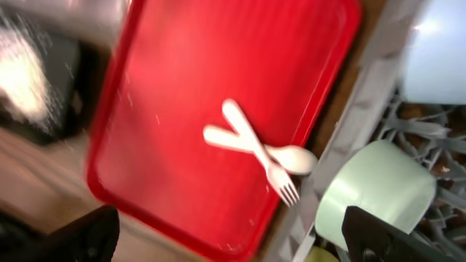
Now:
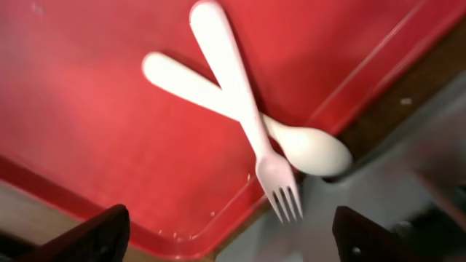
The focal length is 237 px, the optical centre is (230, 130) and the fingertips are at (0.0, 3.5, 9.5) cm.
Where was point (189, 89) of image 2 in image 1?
[225, 139]
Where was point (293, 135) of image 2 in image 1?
[282, 152]
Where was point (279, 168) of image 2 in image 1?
[279, 172]
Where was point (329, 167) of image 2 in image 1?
[306, 166]
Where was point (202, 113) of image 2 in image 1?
[234, 153]
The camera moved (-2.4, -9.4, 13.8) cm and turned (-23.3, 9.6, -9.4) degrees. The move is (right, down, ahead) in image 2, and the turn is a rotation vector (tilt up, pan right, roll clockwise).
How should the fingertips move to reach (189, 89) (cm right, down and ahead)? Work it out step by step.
Same point in image 1: (225, 139)
Lens distortion: small
Corrected for the turn = (225, 139) rotated by (23.3, -9.6, 9.4) degrees = (189, 33)
Shift in y = 33 - 89 = -56 px
Pixels from centre = 33 - 130 = -97 px
Depth = (focal length * move down - pixels from centre * move ahead) / shift = (237 * (-9.4) - (-97) * 13.8) / (-56) = (-2227.8 - (-1338.6)) / (-56) = -889.2 / (-56) = 15.9 cm
Right of the camera = (x - centre x) * depth / focal length = (189 - 230) * 15.9 / 237 = -2.8 cm
Down from the camera = (y - centre y) * depth / focal length = (89 - 130) * 15.9 / 237 = -2.8 cm
From the fingertips = (right, down, depth) - fingertips = (-2.8, -2.8, 15.9) - (0.0, 3.5, 9.5) = (-2.8, -6.3, 6.4) cm
Is that point where the fingertips would close? no
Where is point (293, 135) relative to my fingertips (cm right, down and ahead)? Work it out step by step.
Same point in image 1: (282, 152)
Lens distortion: small
Corrected for the turn = (282, 152) rotated by (23.3, -9.6, 9.4) degrees = (246, 59)
Shift in y = 59 - 135 = -76 px
Pixels from centre = 59 - 130 = -71 px
Depth = (focal length * move down - pixels from centre * move ahead) / shift = (237 * (-9.4) - (-71) * 13.8) / (-76) = (-2227.8 - (-979.8)) / (-76) = -1248 / (-76) = 16.4 cm
Right of the camera = (x - centre x) * depth / focal length = (293 - 230) * 16.4 / 237 = 4.4 cm
Down from the camera = (y - centre y) * depth / focal length = (135 - 130) * 16.4 / 237 = 0.3 cm
From the fingertips = (right, down, depth) - fingertips = (4.4, 0.3, 16.4) - (0.0, 3.5, 9.5) = (4.4, -3.2, 6.9) cm
Is that point where the fingertips would close? no
